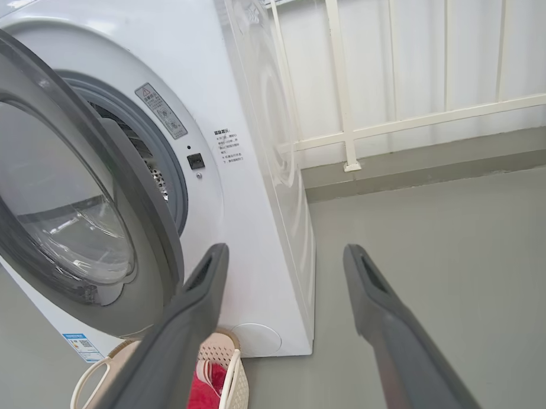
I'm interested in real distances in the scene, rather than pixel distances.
Operator: Point (543, 402) to point (44, 288), how far?
Robot: Around 36 inches.
Operator: Range to point (413, 293)?
Robot: Approximately 28 inches.
Operator: What distance separates point (287, 35) from the camera?
Robot: It's roughly 50 inches from the lens.
Operator: I want to know how far point (46, 264) is from the camera.
Robot: The camera is 21 inches from point (46, 264).
Operator: How far is point (463, 123) located from point (413, 293)?
Robot: It comes to 40 inches.
